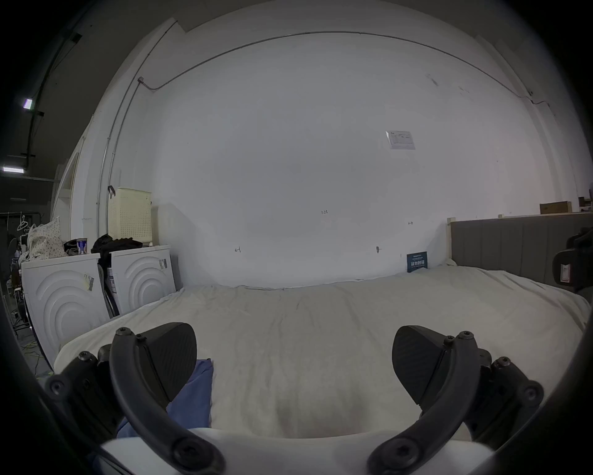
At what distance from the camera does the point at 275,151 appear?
Depth: 46.4 inches.

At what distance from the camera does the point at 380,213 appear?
Depth: 43.4 inches.

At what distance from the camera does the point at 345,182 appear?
Depth: 44.3 inches.

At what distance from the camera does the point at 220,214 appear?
Depth: 49.2 inches.

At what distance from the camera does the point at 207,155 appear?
Depth: 49.4 inches.

